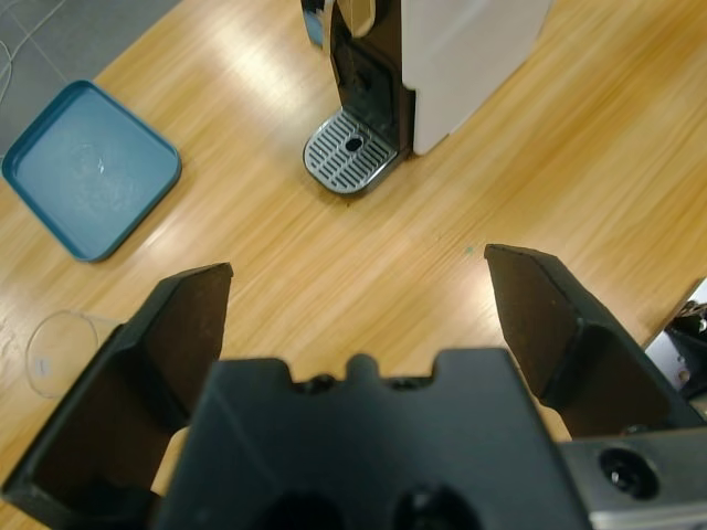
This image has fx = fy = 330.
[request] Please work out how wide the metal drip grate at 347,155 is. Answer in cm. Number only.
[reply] 8.4
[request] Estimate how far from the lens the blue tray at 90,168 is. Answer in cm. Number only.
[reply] 40.3
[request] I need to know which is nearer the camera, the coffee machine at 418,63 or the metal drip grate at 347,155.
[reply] coffee machine
